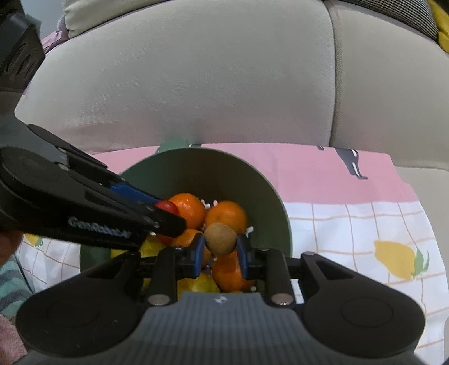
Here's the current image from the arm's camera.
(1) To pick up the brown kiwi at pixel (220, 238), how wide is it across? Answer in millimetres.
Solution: 22 mm.
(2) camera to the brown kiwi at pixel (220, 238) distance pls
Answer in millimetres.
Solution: 140 mm.
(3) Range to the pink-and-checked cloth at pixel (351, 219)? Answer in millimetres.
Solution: 219 mm.
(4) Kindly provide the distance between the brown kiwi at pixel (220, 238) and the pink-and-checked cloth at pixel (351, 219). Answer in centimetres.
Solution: 17.6 cm.
